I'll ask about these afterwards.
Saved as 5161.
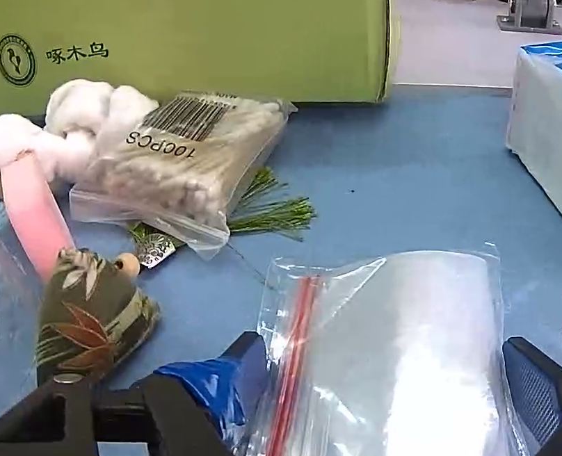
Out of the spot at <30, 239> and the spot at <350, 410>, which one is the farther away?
spot at <30, 239>
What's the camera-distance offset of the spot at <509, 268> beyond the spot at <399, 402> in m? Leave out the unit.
0.050
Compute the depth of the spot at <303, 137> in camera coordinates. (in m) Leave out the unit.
0.259
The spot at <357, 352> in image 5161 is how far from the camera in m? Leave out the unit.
0.143
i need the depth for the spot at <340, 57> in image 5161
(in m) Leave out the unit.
0.237
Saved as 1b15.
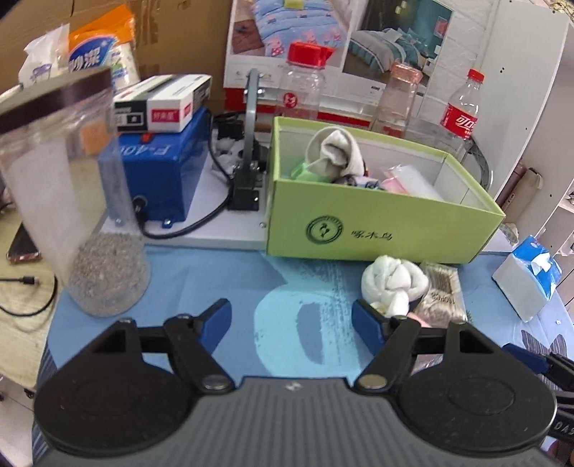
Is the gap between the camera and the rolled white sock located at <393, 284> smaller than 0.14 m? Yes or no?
No.
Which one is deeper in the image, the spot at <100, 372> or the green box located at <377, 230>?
green box located at <377, 230>
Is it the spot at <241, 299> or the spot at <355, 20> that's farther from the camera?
spot at <355, 20>
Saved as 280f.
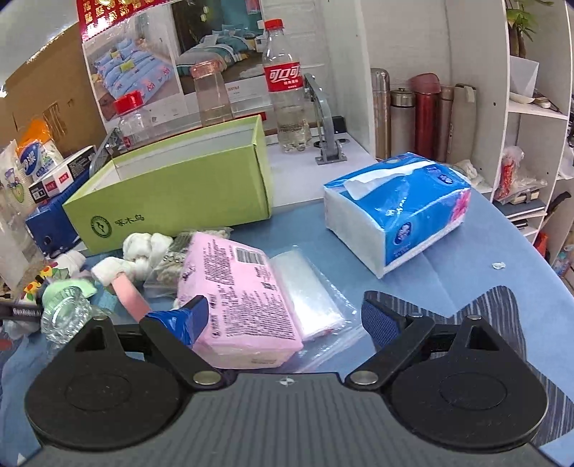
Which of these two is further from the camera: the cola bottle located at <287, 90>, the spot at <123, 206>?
cola bottle located at <287, 90>
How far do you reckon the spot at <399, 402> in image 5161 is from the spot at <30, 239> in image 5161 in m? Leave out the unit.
0.147
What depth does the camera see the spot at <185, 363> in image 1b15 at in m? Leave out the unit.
0.066
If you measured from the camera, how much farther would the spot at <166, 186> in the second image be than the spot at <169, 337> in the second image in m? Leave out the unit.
0.164
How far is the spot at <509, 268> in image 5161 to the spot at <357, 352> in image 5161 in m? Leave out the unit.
0.075
